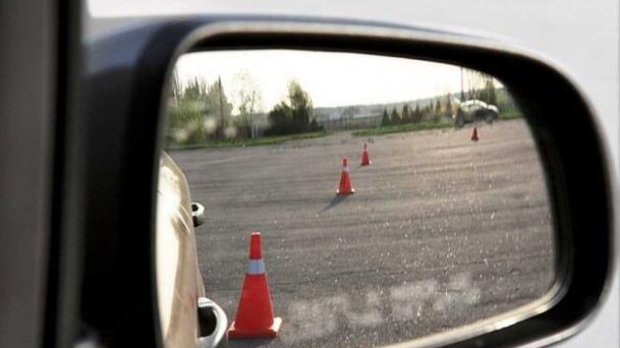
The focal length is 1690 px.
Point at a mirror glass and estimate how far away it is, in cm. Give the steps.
Location: (343, 206)
Endpoints: (157, 215), (548, 199)
Span in the image = sqrt((548 - 157)^2 + (215 - 199)^2) = 391 px
True span: about 18.3 cm
Distance from the camera = focal length * true span / span in the image = 1690 * 18.3 / 391 = 79.1 cm
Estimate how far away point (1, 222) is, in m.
0.591
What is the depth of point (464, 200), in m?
0.878
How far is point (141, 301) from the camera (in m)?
0.629
